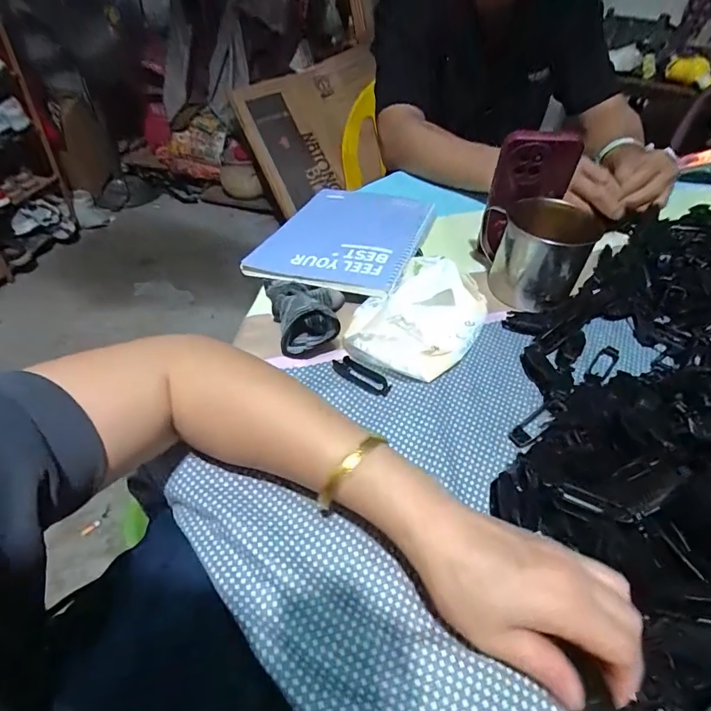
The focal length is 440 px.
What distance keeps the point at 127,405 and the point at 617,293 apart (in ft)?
1.645

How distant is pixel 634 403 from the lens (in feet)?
1.148

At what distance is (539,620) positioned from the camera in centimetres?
21.1

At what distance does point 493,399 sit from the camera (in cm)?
39.0

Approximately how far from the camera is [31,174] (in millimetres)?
2061

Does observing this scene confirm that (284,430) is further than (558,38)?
No

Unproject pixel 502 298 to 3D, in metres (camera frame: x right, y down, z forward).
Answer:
(0.166, -0.064, 0.497)

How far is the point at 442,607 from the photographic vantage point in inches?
8.84

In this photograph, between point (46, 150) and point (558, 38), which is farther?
point (46, 150)

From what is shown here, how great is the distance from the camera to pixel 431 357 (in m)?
0.389

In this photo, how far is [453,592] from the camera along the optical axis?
0.727 ft

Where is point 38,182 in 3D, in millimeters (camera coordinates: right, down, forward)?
(-1474, -803, 2043)

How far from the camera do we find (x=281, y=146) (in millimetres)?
2424

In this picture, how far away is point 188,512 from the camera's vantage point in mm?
316

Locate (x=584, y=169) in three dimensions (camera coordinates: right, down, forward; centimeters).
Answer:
(28.6, -23.3, 54.9)

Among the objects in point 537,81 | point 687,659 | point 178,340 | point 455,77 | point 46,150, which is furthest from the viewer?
point 46,150

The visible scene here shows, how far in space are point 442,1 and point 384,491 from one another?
29.28 inches

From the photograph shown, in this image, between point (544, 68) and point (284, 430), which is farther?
point (544, 68)

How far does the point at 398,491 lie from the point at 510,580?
7.0cm

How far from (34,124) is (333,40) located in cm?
154.4

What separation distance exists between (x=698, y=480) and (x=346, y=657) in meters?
0.246

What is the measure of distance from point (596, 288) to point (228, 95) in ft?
8.412

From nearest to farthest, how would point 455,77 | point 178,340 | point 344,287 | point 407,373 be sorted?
point 178,340
point 407,373
point 344,287
point 455,77
